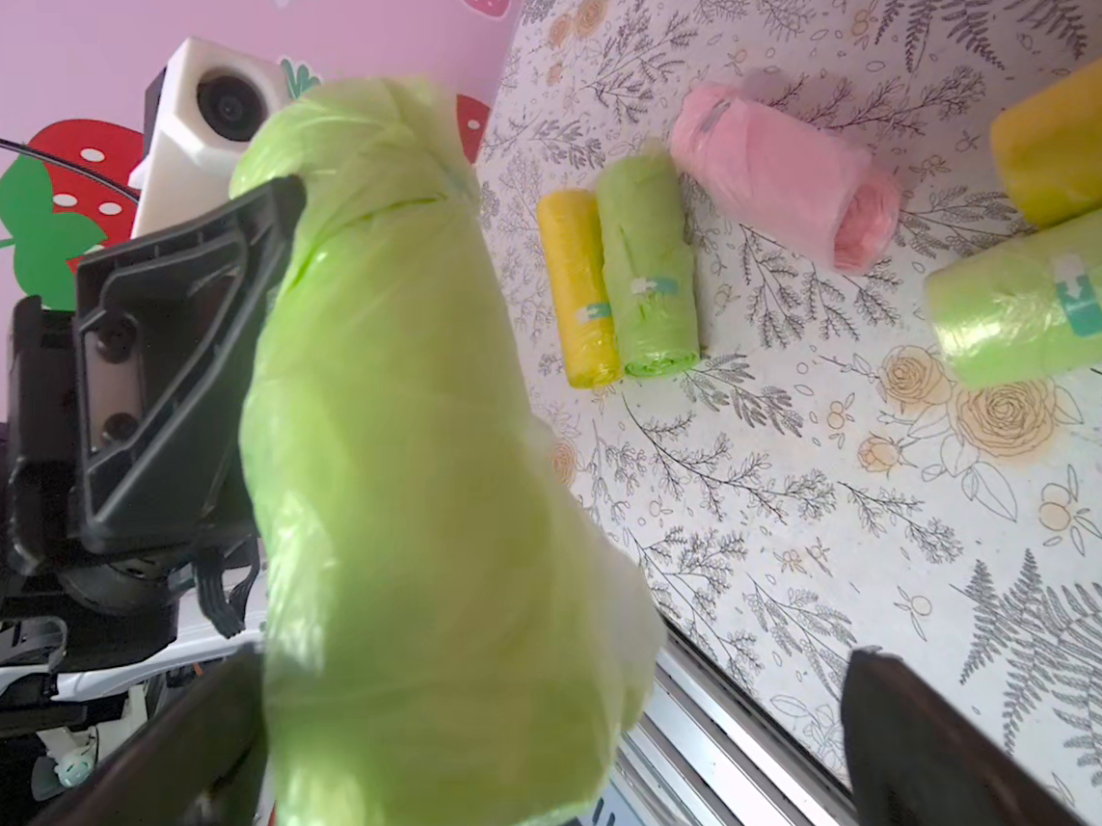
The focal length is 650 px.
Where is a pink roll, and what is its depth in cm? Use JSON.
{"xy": [794, 182], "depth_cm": 31.8}
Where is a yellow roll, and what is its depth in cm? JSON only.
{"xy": [570, 210], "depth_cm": 46.1}
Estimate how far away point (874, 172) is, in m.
0.305
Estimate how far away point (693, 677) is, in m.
0.378
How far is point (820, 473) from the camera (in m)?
0.343
